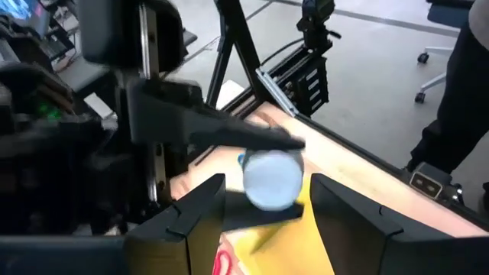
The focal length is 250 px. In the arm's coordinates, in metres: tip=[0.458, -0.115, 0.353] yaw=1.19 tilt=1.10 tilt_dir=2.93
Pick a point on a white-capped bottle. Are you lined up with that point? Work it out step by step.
White-capped bottle: at (272, 178)
Where the gripper would land if lowered straight down: (270, 185)
Offset right in the picture: about 0.001 m
Offset up in the picture: about 0.004 m
Picture right, in the arm's axes = (cos(yaw), sin(yaw)) = (cos(1.19), sin(1.19)) = (0.372, 0.928)
Picture up, in the arm's axes = (-sin(yaw), cos(yaw)) = (-0.928, 0.372)
Move = offset right * picture right + offset up * picture up = 0.001 * (0.372, 0.928) + 0.004 * (-0.928, 0.372) = (-0.003, 0.002) m
Target = tip + move = (0.458, -0.115) + (-0.003, 0.002) = (0.455, -0.113) m
Distance to move = sqrt((-0.003)^2 + 0.002^2) = 0.004 m
Lined up (within 0.02 m)? 0.004 < 0.02, so yes
